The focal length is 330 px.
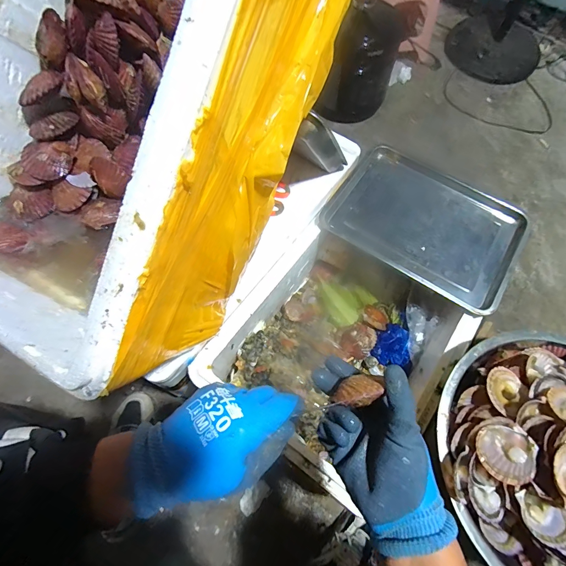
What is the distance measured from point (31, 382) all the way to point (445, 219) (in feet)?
3.584

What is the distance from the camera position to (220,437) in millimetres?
280

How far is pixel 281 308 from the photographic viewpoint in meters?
0.842

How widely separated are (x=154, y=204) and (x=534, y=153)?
142.0cm

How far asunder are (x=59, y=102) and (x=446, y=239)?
743 mm

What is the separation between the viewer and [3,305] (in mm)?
411

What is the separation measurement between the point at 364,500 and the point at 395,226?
22.47 inches

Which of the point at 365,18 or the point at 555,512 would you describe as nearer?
the point at 555,512

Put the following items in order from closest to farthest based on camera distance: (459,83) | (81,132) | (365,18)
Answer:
(81,132) < (365,18) < (459,83)

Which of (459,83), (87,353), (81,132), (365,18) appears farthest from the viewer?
(459,83)

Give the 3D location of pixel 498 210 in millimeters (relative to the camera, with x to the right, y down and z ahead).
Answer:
(485, -163, 753)

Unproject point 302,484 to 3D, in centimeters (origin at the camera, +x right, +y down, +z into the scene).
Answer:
(4.5, 46.0, 76.4)

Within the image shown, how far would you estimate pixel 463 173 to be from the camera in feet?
3.772

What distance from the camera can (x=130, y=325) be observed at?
0.340 m

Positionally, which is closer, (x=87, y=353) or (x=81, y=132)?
(x=87, y=353)

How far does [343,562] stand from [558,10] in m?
2.198

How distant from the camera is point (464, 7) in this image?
1458 millimetres

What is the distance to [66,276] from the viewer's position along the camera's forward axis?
484mm

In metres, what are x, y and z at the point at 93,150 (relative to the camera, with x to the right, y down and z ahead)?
(-0.298, -0.209, 0.526)

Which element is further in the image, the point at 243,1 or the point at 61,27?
the point at 61,27

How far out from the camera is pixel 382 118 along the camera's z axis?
4.057 ft

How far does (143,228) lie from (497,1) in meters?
1.906

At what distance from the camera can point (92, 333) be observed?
0.330m
